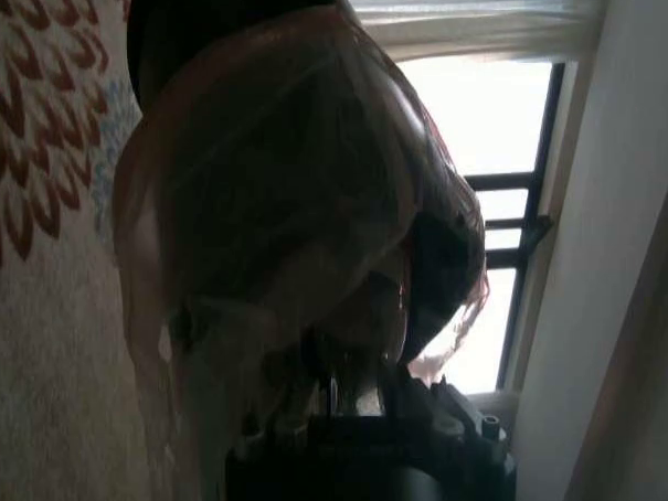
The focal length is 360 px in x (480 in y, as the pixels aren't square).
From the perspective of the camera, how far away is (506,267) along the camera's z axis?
136.43 inches

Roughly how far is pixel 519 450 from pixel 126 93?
3.997m

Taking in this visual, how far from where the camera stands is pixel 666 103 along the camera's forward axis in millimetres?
1928

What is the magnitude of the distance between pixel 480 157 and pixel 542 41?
78.0 cm

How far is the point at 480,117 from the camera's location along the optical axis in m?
2.936

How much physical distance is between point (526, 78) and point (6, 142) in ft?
10.486

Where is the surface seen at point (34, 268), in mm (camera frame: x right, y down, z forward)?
(-442, 20, 529)

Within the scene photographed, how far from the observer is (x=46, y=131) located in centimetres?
56.3

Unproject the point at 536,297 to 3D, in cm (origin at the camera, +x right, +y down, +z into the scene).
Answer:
(189.5, 33.2, 331.4)

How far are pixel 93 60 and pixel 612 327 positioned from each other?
287.5cm

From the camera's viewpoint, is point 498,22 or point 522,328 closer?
point 498,22

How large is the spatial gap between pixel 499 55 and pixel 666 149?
1092mm

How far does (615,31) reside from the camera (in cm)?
232.5

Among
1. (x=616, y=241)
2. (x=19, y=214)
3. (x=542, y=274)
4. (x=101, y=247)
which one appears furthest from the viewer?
(x=542, y=274)

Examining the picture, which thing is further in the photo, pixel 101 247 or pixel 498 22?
pixel 498 22

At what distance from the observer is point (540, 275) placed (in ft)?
10.613

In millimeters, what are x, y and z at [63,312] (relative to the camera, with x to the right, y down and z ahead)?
(-438, 76, 578)

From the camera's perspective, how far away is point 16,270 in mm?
498

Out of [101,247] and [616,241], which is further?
[616,241]

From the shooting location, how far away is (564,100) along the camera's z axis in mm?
2812

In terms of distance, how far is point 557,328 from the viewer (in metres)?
2.950

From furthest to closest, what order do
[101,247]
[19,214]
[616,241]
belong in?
[616,241], [101,247], [19,214]

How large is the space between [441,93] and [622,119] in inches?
46.92
